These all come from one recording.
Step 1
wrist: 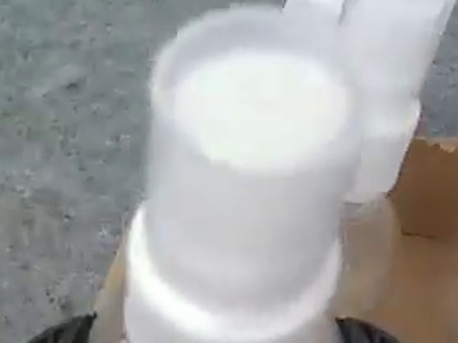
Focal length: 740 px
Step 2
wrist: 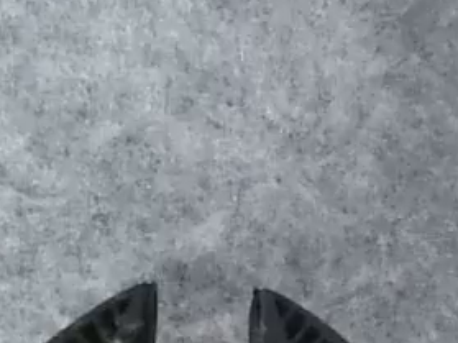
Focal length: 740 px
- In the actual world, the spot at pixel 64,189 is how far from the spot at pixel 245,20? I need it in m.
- approximately 0.05 m
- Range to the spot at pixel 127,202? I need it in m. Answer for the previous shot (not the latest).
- approximately 0.30 m
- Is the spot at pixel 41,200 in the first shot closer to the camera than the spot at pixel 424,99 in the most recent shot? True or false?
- false
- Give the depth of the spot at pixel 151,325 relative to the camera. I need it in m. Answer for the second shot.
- approximately 0.12 m
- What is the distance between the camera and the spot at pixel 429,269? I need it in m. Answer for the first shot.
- approximately 0.29 m
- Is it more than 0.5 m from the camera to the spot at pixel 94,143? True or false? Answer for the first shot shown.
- false
